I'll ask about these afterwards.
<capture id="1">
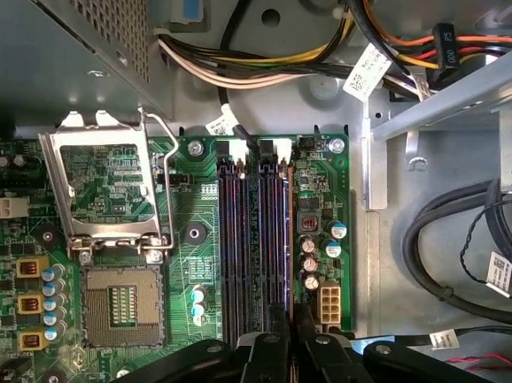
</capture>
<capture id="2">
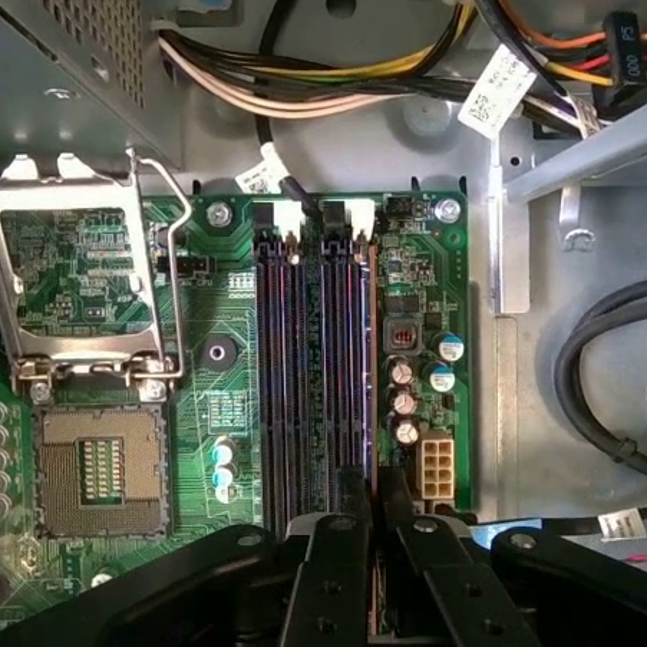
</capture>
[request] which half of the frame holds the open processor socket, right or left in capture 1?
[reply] left
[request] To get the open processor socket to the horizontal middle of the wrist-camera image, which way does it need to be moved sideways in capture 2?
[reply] right
